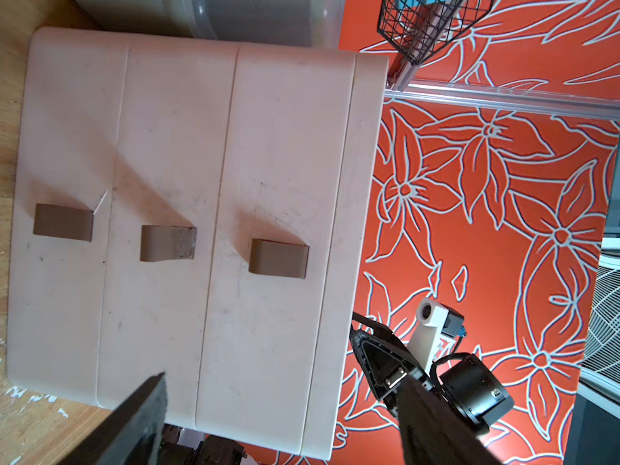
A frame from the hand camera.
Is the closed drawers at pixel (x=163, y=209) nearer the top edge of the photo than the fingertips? Yes.
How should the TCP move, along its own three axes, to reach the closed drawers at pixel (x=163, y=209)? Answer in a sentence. In gripper coordinates, the offset from the fingertips to the closed drawers at pixel (x=163, y=209) is 77 mm to the left, 20 mm up and 108 mm forward.
